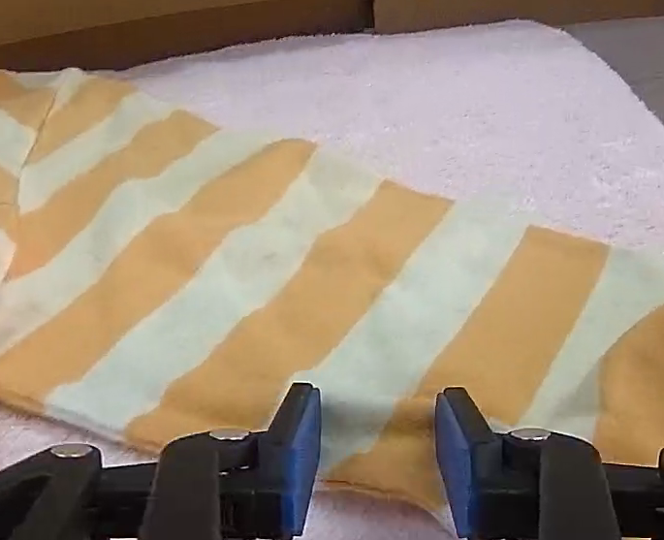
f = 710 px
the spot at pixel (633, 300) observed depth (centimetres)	18.3
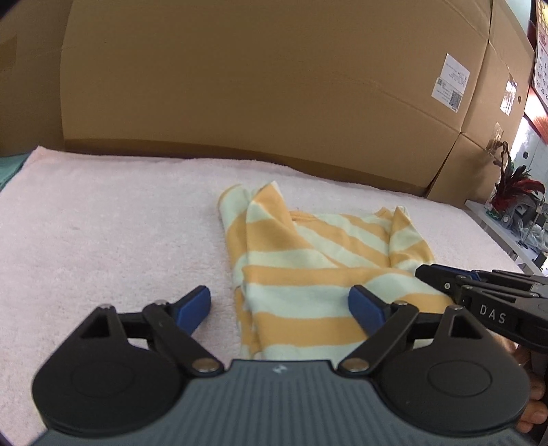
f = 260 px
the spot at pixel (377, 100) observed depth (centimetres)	32.4
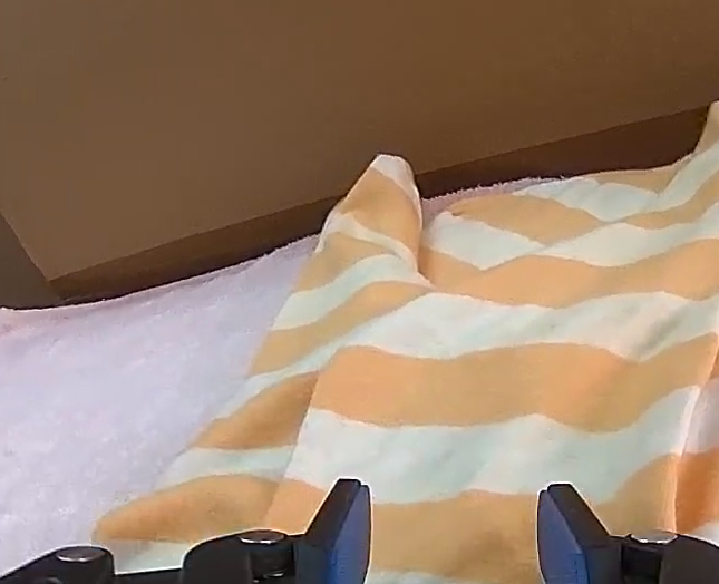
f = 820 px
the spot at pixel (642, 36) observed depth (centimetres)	34.6
